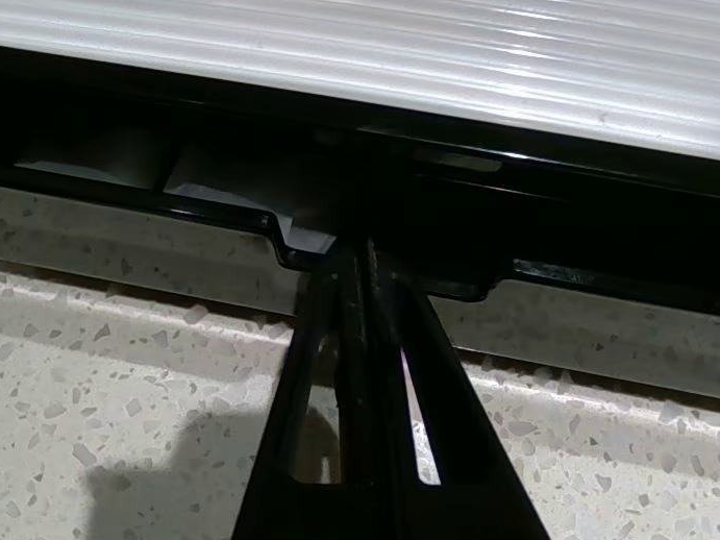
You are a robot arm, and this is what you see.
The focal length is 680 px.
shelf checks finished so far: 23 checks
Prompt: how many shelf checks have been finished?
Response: 23 checks

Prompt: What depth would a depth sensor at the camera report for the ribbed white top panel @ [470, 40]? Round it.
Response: 14 cm

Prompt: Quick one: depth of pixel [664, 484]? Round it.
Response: 16 cm

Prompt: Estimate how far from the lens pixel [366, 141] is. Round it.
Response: 12 cm

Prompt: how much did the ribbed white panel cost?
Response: can't tell from a photo

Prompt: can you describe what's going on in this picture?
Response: a black gripper is reaching up to the edge of a black frame or shelf with a ribbed, pale surface above it. there are some pale, hard-to-identify shapes in the dark space behind the frame's edge. below is a light speckled surface with a shadow falling across it.

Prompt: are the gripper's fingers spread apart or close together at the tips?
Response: the tips look close together.

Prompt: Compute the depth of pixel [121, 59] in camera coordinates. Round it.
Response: 13 cm

